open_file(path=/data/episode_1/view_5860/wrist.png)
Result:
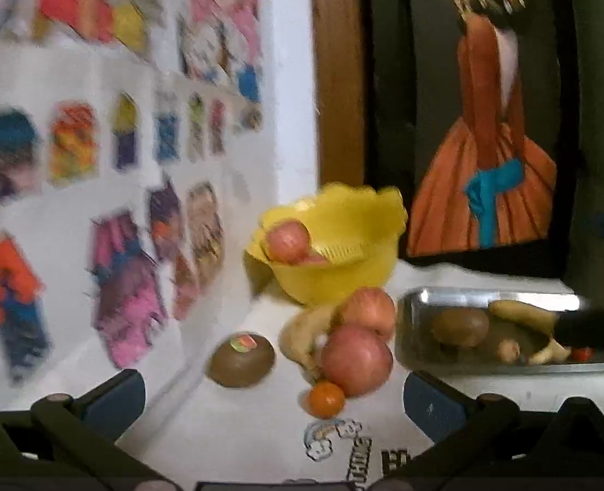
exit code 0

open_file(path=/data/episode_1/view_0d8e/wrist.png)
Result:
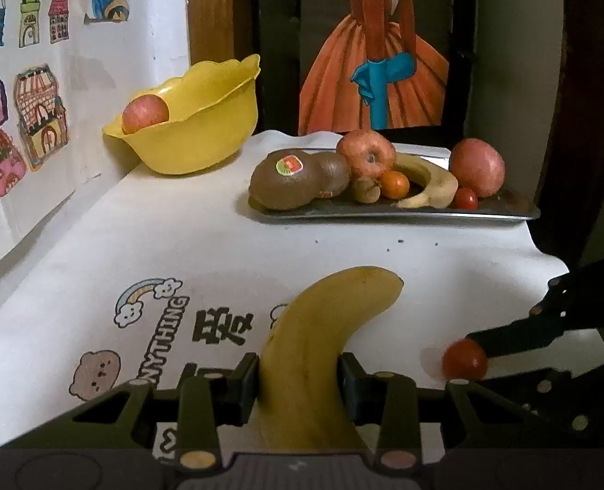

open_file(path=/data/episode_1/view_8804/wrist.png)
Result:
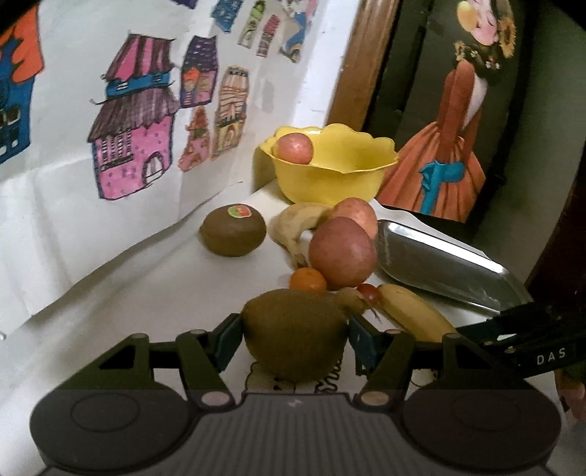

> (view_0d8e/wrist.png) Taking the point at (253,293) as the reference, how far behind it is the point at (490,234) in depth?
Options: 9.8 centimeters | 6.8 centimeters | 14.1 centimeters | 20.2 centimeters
6.8 centimeters
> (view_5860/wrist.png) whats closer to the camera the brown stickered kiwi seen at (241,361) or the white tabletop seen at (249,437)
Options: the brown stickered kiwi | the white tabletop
the white tabletop
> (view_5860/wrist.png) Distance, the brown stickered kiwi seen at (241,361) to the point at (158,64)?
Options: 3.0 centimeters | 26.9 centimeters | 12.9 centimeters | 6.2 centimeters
26.9 centimeters
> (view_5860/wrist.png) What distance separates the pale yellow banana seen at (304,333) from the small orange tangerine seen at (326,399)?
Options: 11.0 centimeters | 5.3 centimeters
11.0 centimeters
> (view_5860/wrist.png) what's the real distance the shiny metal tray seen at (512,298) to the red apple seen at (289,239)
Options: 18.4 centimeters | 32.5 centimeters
32.5 centimeters
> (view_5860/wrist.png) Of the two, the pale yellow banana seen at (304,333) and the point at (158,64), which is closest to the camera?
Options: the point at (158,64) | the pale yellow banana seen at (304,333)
the point at (158,64)
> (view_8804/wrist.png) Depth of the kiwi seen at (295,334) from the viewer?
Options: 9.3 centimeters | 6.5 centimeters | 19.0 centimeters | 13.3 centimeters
13.3 centimeters
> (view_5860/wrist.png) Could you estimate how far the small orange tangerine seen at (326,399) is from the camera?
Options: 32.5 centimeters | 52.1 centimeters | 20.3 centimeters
32.5 centimeters
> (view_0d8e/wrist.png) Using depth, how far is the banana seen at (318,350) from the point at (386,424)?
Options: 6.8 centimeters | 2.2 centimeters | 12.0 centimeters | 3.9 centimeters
6.8 centimeters
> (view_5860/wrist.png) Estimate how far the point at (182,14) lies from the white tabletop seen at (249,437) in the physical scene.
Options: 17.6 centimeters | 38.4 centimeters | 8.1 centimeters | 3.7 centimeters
38.4 centimeters
